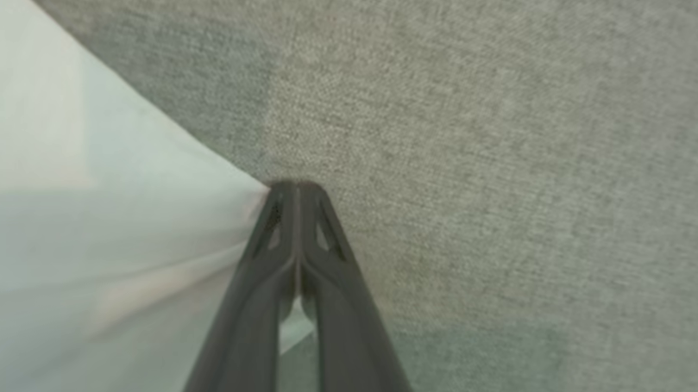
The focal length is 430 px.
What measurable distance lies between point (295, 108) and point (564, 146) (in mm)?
64

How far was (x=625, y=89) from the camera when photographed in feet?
0.351

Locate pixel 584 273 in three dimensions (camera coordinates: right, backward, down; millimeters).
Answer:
(58, -117, 19)

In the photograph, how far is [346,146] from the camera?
0.283 ft

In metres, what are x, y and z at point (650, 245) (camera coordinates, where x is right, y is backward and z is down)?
(0.077, -0.123, 0.012)

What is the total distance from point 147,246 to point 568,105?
0.317 feet

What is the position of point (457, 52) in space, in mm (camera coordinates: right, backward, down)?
(22, -90, -30)

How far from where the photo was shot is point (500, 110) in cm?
9.7

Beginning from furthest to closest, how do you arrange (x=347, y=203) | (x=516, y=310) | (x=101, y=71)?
(x=516, y=310) > (x=347, y=203) > (x=101, y=71)

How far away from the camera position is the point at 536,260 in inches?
4.35

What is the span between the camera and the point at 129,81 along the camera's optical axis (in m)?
0.070

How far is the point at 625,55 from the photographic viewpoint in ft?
0.344

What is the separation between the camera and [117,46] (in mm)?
67

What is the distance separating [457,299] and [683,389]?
3.61 inches

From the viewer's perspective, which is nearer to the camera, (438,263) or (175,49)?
(175,49)

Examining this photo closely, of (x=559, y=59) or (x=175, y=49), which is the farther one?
(x=559, y=59)

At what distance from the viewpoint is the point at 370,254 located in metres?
0.095

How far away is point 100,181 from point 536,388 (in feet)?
0.386

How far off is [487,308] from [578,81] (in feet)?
0.184

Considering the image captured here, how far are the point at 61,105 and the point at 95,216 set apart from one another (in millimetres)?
22

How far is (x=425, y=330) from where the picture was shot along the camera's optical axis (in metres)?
0.105

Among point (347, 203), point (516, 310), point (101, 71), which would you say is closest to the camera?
point (101, 71)
